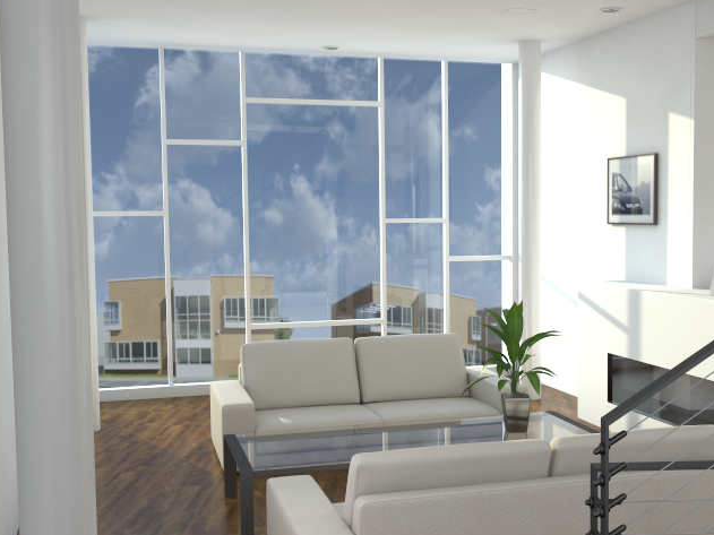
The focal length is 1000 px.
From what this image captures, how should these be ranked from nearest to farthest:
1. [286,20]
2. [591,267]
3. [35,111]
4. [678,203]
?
1. [35,111]
2. [678,203]
3. [286,20]
4. [591,267]

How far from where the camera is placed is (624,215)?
6051 mm

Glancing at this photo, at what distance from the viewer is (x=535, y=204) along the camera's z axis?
21.8 ft

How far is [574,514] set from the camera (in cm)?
301

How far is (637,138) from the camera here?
5.91 meters

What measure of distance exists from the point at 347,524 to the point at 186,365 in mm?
4344

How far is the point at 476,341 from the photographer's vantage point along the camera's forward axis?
25.3ft

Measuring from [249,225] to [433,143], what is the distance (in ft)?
4.98

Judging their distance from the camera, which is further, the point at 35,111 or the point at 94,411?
the point at 94,411

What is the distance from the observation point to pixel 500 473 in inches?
119

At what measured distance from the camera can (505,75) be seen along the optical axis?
7.67 m

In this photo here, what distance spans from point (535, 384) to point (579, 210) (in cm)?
264

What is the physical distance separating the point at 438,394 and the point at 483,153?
2.61m

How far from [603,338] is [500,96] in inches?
103

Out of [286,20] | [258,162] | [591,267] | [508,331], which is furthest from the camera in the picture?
[258,162]

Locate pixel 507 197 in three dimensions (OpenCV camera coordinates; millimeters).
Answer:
(1167, -544, 7721)

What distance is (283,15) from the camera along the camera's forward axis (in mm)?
5826

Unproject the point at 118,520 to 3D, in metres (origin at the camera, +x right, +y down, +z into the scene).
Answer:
(-0.99, 1.06, 4.26)

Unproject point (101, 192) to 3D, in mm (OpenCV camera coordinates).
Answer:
(-1726, -505, 7003)

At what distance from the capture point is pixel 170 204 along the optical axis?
7113 mm

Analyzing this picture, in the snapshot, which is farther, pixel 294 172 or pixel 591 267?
pixel 294 172

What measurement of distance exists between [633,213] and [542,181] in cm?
137

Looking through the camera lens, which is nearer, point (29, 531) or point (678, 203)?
point (29, 531)
